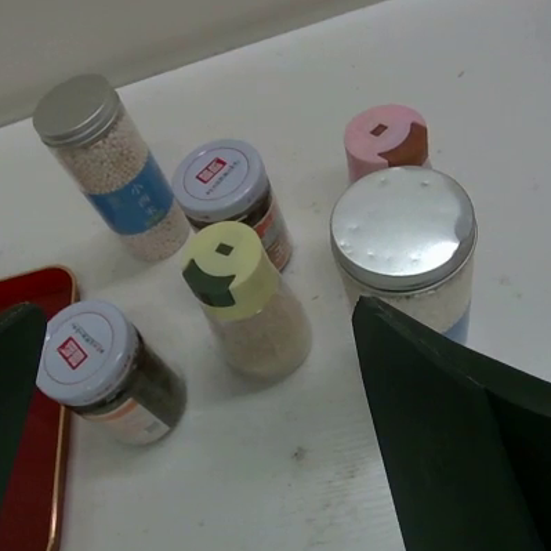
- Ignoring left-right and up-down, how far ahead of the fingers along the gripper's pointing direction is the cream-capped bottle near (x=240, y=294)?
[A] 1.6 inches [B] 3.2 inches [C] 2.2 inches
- B
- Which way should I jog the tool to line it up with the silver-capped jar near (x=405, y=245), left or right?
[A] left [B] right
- B
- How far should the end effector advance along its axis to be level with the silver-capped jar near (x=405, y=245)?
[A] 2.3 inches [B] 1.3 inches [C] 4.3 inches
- A
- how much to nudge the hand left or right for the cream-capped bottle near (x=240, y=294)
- 0.8 inches right
